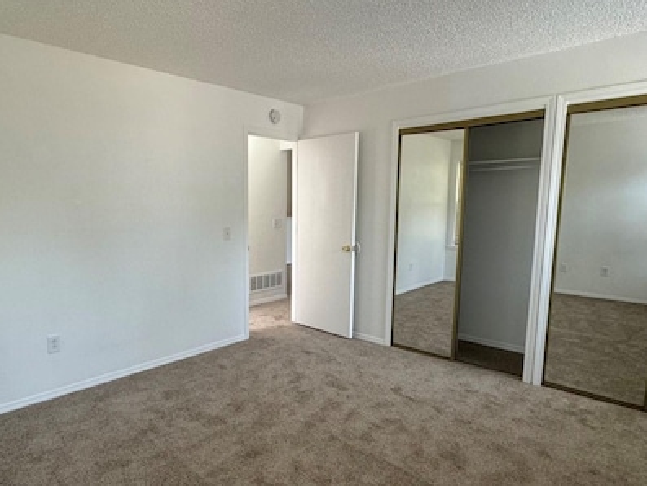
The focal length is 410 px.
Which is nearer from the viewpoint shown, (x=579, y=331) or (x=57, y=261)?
(x=57, y=261)

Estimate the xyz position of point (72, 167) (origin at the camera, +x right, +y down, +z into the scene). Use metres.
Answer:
(-1.79, -0.53, 2.69)

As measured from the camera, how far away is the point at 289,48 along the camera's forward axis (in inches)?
110

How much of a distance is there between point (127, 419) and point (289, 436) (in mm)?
1063

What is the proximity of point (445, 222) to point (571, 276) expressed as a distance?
3.40ft

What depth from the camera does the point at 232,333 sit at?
390 centimetres

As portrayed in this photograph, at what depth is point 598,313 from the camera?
3.24m

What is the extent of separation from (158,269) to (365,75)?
2.37m

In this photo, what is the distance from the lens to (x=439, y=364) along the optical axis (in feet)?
11.8

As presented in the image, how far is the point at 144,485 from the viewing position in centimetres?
187

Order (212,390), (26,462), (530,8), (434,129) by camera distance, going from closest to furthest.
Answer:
(26,462) < (530,8) < (212,390) < (434,129)

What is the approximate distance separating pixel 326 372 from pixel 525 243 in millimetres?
1958

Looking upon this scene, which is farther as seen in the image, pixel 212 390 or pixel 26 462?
pixel 212 390

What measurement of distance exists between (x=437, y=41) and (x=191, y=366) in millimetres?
3055

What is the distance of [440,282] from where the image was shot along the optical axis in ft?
12.7

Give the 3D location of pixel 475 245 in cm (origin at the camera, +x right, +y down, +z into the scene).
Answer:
(131, 4, 385)

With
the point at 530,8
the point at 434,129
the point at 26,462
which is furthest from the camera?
the point at 434,129

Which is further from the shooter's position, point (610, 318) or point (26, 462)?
point (610, 318)

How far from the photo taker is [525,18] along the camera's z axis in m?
2.56

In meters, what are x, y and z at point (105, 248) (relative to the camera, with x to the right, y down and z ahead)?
(-1.69, 0.05, 2.91)

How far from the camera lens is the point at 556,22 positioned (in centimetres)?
263

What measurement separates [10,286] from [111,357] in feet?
3.02

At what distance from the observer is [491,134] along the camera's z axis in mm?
3632
